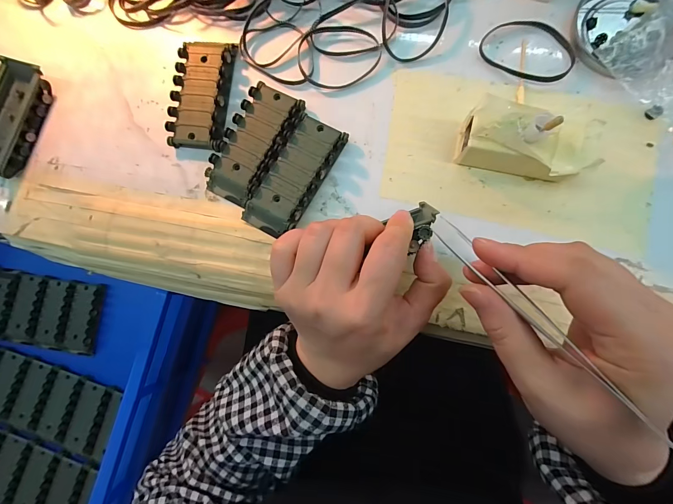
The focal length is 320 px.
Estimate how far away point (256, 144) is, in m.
0.250
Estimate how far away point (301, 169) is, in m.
0.243
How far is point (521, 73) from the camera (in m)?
0.252
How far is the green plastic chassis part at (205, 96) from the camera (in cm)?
27.0
